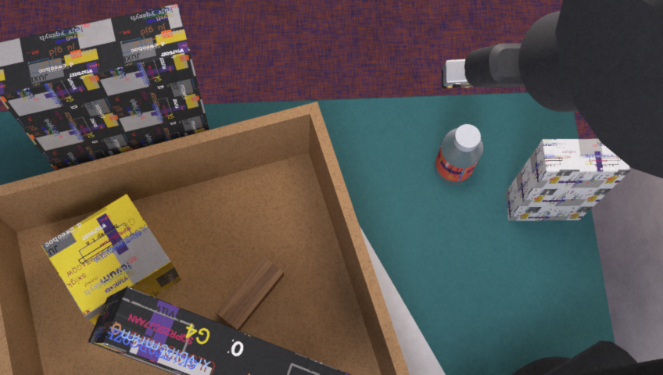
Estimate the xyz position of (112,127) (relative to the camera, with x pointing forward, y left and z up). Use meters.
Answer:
(0.879, 0.236, 0.064)

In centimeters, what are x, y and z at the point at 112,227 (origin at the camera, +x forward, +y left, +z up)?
(91.9, 24.7, -4.5)

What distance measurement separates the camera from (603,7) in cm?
40.3

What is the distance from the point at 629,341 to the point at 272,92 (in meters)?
1.16

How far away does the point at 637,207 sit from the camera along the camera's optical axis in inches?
46.08

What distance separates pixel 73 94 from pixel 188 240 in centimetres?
27.5

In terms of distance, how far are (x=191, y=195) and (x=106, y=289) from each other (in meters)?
0.18

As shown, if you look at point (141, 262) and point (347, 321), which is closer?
point (141, 262)

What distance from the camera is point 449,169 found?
3.301 feet

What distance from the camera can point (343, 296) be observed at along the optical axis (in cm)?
99.0

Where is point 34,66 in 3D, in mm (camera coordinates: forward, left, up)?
(770, 281, 115)

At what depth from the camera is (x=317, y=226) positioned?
1.02 metres

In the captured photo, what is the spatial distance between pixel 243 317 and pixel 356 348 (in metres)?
0.14

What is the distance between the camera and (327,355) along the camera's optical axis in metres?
0.96

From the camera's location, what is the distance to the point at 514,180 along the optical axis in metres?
1.00

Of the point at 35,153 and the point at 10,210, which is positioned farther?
the point at 35,153

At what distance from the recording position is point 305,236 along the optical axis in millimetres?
1014

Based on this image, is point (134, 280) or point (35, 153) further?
point (35, 153)

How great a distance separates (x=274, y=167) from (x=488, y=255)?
11.46 inches

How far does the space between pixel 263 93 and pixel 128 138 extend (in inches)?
46.99

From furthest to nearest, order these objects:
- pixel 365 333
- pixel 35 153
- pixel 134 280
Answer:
pixel 35 153 → pixel 365 333 → pixel 134 280

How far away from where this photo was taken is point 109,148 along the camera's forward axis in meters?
0.92

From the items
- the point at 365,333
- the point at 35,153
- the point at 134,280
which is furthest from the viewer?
the point at 35,153
